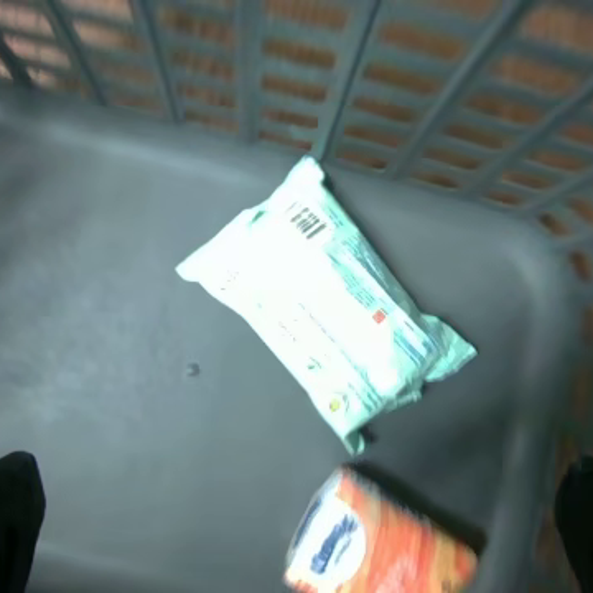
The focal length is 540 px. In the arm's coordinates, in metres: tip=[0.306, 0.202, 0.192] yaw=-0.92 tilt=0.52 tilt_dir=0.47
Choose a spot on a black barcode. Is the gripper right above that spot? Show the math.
Black barcode: pixel (308, 223)
Spot straight below the gripper: (258, 385)
Gap right in the image ~ 0.022 m
Gap up in the image ~ 0.079 m
Image right, in the arm's axes = (cos(yaw), sin(yaw)) = (cos(-0.92), sin(-0.92)) = (0.606, -0.796)
Image up, in the arm's axes = (-sin(yaw), cos(yaw)) = (0.796, 0.606)
Move = gap right * image right + gap up * image up = 0.022 * (0.606, -0.796) + 0.079 * (0.796, 0.606) = (0.076, 0.030) m
Target = tip + move = (0.306, 0.202) + (0.076, 0.030) = (0.382, 0.232) m
Length of the move = sqrt(0.076**2 + 0.030**2) = 0.082 m
Lined up (within 0.02 m)? 0.082 >= 0.02, so no
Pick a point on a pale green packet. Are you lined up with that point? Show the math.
Pale green packet: pixel (289, 266)
Spot straight below the gripper: (258, 385)
Gap right in the image ~ 0.012 m
Gap up in the image ~ 0.057 m
Image right, in the arm's axes = (cos(yaw), sin(yaw)) = (cos(-0.92), sin(-0.92)) = (0.606, -0.796)
Image up, in the arm's axes = (-sin(yaw), cos(yaw)) = (0.796, 0.606)
Move = gap right * image right + gap up * image up = 0.012 * (0.606, -0.796) + 0.057 * (0.796, 0.606) = (0.053, 0.025) m
Target = tip + move = (0.306, 0.202) + (0.053, 0.025) = (0.359, 0.227) m
Length of the move = sqrt(0.053**2 + 0.025**2) = 0.059 m
Lined up (within 0.02 m)? 0.059 >= 0.02, so no
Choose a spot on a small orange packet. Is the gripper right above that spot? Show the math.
Small orange packet: pixel (369, 549)
Spot straight below the gripper: (258, 385)
Gap right in the image ~ 0.050 m
Gap up in the image ~ -0.072 m
Image right, in the arm's axes = (cos(yaw), sin(yaw)) = (cos(-0.92), sin(-0.92)) = (0.606, -0.796)
Image up, in the arm's axes = (-sin(yaw), cos(yaw)) = (0.796, 0.606)
Move = gap right * image right + gap up * image up = 0.050 * (0.606, -0.796) + (-0.072) * (0.796, 0.606) = (-0.027, -0.083) m
Target = tip + move = (0.306, 0.202) + (-0.027, -0.083) = (0.279, 0.119) m
Length of the move = sqrt((-0.027)**2 + (-0.083)**2) = 0.087 m
Lined up (within 0.02 m)? 0.087 >= 0.02, so no
